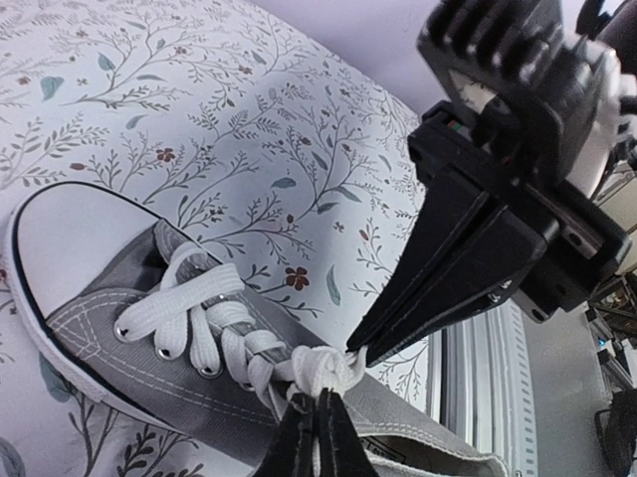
Q: how far away is the spot at column 422, row 175 from the camera in this shot
I need it in centimetres. Answer in JSON.
A: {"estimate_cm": 15.9}
Q: Please give distance of the spot at column 261, row 185 from the spot at column 422, row 175. I need it in centimetres. Answer in JSON.
A: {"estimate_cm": 12.9}
Q: From this vantage point, how far off is the spot at column 58, row 14? I need it in centimetres. Answer in JSON.
A: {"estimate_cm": 22.6}
Q: The spot at column 192, row 450 closer than 20 centimetres to the lens? Answer in JSON.
A: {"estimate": true}
Q: What distance separates the spot at column 261, row 185 from the camera? I need it in centimetres. Answer in JSON.
A: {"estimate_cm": 24.8}
